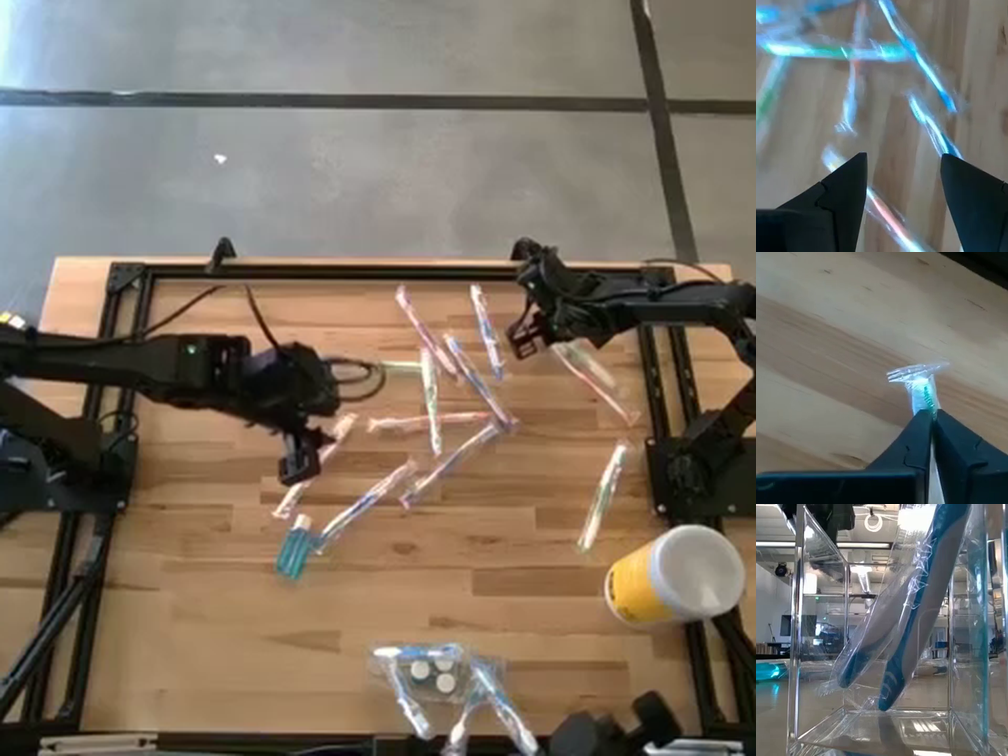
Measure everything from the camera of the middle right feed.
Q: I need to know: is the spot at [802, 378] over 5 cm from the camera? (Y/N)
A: Y
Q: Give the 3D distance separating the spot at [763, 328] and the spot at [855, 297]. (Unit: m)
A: 0.045
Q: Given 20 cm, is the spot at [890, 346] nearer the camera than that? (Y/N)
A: Y
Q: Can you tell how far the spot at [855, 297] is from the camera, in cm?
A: 12.3
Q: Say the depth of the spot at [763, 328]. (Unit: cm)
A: 11.7
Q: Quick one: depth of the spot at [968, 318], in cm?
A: 12.6
